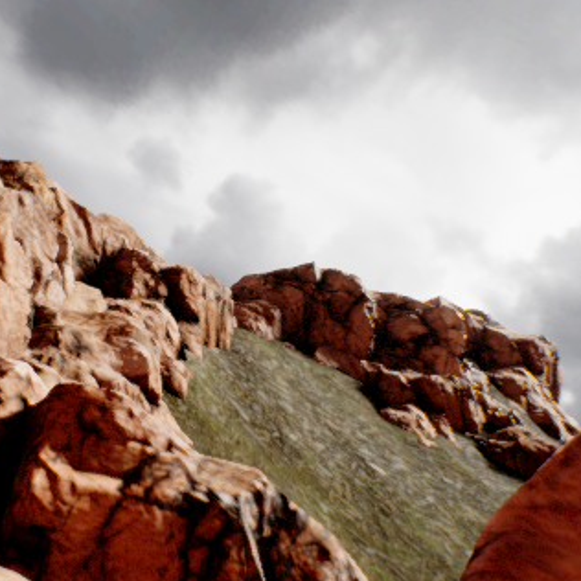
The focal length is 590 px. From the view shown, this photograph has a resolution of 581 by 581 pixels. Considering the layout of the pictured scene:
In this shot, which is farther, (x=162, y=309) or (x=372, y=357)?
(x=372, y=357)

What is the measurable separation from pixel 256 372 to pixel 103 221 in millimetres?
17749

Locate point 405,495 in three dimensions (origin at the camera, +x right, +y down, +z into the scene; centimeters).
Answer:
(757, 1434, 4318)

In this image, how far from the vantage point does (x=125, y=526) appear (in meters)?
13.5

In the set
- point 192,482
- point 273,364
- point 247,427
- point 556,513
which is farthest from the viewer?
point 273,364

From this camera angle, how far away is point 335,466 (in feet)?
137

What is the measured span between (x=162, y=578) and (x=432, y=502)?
35091 mm

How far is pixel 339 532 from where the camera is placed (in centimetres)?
3409

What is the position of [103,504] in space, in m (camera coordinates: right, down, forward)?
(-4.52, 5.18, 13.58)

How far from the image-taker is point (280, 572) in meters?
15.3

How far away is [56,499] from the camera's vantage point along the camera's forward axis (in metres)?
13.2

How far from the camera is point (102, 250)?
43945 millimetres

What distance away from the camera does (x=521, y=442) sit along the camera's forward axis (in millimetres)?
60820

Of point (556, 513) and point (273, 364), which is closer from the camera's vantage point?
point (556, 513)

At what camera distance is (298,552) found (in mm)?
15905

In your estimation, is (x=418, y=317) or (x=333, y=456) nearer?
(x=333, y=456)

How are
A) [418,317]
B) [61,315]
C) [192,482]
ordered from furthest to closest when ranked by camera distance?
1. [418,317]
2. [61,315]
3. [192,482]

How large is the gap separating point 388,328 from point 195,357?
1611 inches

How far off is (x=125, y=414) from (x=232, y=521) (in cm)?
412

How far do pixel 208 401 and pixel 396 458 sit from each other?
63.2ft

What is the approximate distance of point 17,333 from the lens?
22523mm

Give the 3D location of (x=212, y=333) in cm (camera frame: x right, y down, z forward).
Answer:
(-666, 361, 4801)

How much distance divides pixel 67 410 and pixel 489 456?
52.6 metres
